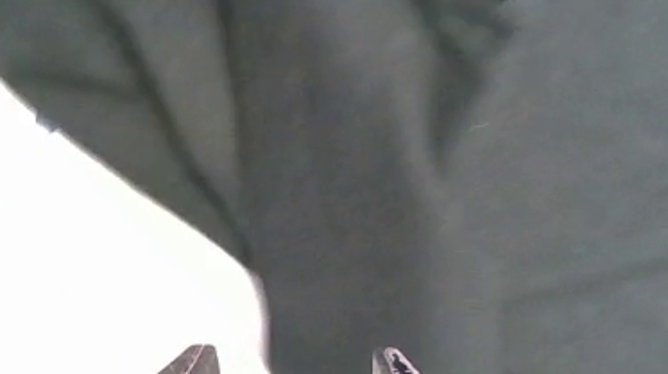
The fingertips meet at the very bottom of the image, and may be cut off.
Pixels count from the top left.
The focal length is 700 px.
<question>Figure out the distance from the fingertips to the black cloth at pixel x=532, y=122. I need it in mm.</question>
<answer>about 159 millimetres</answer>
